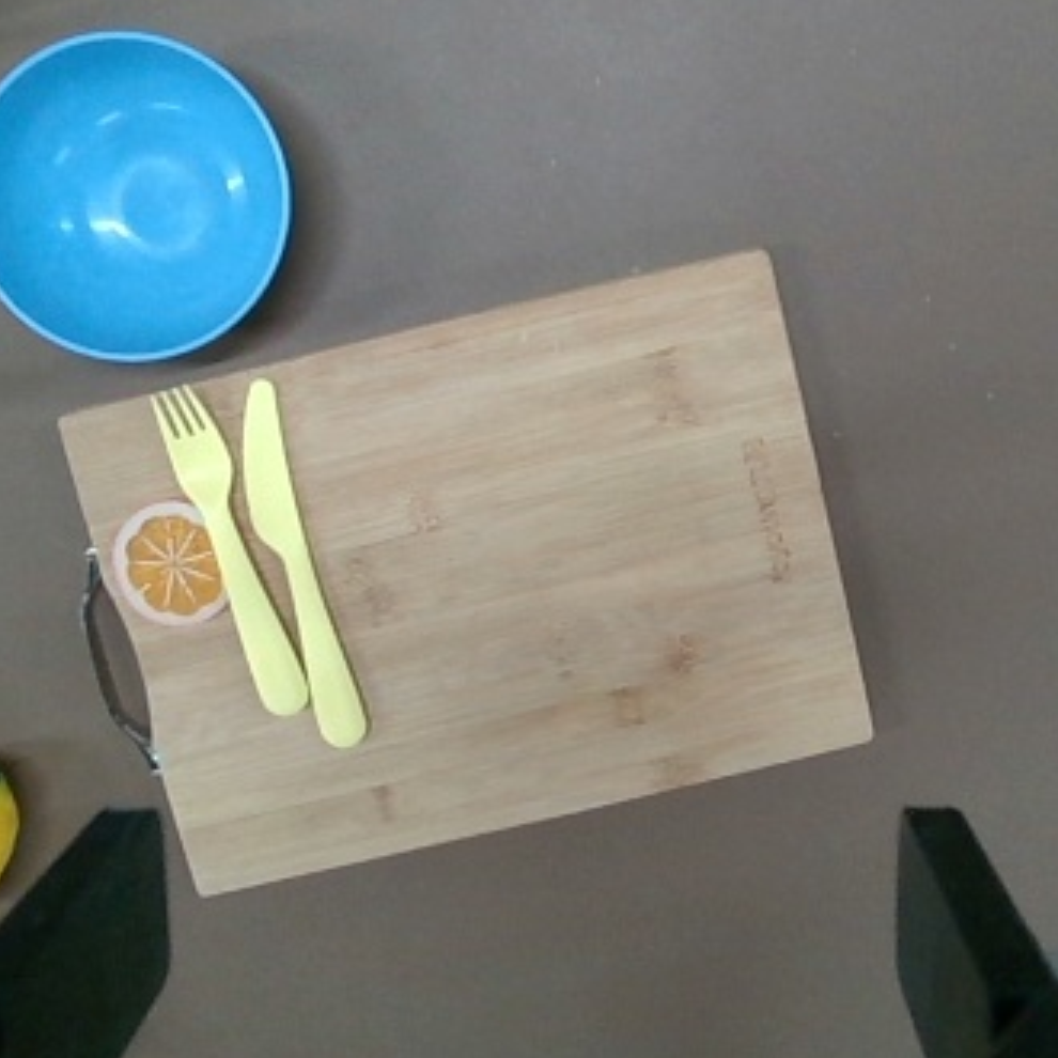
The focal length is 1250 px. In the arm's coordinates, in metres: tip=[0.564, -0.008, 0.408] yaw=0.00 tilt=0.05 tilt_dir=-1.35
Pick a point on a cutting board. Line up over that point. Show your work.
Cutting board: pixel (562, 495)
Going straight down, the gripper lands at: (580, 381)
Offset right in the picture ≈ -0.009 m
Offset up in the picture ≈ -0.052 m
Picture right, in the arm's axes = (cos(yaw), sin(yaw)) = (cos(0.00), sin(0.00)) = (1.000, 0.000)
Picture up, in the arm's axes = (-sin(yaw), cos(yaw)) = (0.000, 1.000)
Move = offset right × picture right + offset up × picture up = -0.009 × (1.000, 0.000) + (-0.052) × (0.000, 1.000) = (-0.009, -0.052) m
New position = tip + move = (0.564, -0.008) + (-0.009, -0.052) = (0.555, -0.060) m
Length of the move = √((-0.009)² + (-0.052)²) = 0.053 m
Lined up before the move (within 0.02 m)? 0.053 ≥ 0.02, so no
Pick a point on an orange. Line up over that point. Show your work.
Orange: pixel (165, 562)
Going straight down, the gripper lands at: (580, 381)
Offset right in the picture ≈ -0.190 m
Offset up in the picture ≈ -0.078 m
Picture right, in the arm's axes = (cos(yaw), sin(yaw)) = (cos(0.00), sin(0.00)) = (1.000, 0.000)
Picture up, in the arm's axes = (-sin(yaw), cos(yaw)) = (0.000, 1.000)
Move = offset right × picture right + offset up × picture up = -0.190 × (1.000, 0.000) + (-0.078) × (0.000, 1.000) = (-0.190, -0.078) m
New position = tip + move = (0.564, -0.008) + (-0.190, -0.078) = (0.374, -0.086) m
Length of the move = √((-0.190)² + (-0.078)²) = 0.205 m
Lined up before the move (within 0.02 m)? 0.205 ≥ 0.02, so no
